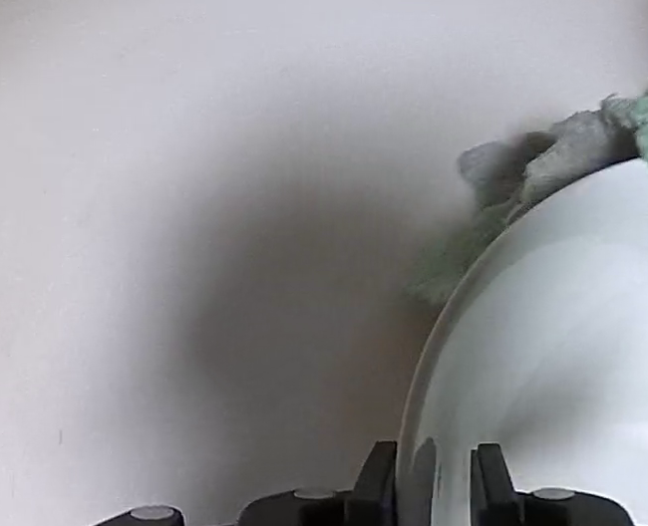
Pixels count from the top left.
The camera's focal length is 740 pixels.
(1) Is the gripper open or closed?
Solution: The gripper is open.
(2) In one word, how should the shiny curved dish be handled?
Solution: Carefully
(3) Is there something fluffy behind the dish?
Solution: Yes, there is.
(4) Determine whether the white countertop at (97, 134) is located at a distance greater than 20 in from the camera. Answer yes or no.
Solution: no
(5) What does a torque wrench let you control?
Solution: It lets you control how tightly a bolt or nut is turned.
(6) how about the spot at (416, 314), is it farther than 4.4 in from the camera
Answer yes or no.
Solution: yes
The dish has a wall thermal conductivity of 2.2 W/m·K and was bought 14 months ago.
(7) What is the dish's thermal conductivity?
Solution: The dish's thermal conductivity is 2.2 W/m·K.
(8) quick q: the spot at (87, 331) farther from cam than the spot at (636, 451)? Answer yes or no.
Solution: yes
